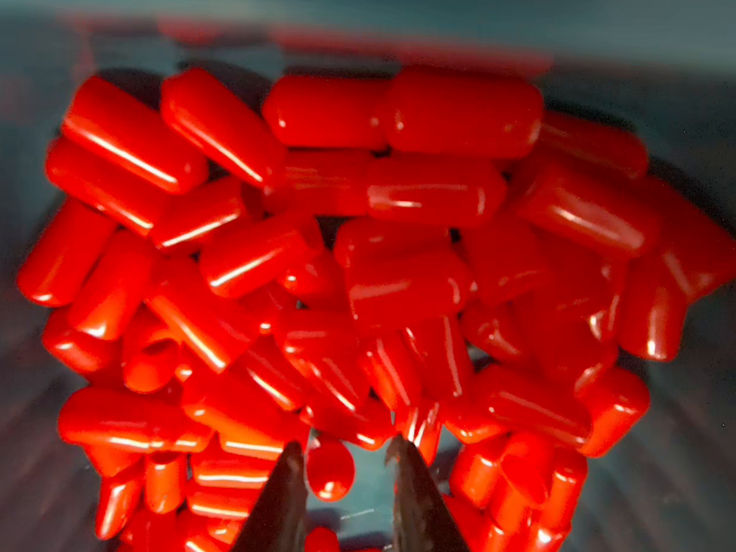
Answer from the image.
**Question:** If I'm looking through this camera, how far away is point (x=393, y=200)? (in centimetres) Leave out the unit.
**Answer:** 7.1

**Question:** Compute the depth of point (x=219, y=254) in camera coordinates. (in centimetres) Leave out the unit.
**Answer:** 7.6

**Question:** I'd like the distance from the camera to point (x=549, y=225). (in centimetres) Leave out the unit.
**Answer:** 7.1

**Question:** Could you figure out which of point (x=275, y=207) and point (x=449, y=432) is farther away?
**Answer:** point (x=449, y=432)

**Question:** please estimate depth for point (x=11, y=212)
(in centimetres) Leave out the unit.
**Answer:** 7.6

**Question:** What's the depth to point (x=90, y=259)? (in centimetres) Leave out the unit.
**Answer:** 8.2

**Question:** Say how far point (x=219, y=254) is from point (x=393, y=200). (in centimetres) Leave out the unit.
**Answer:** 3.4

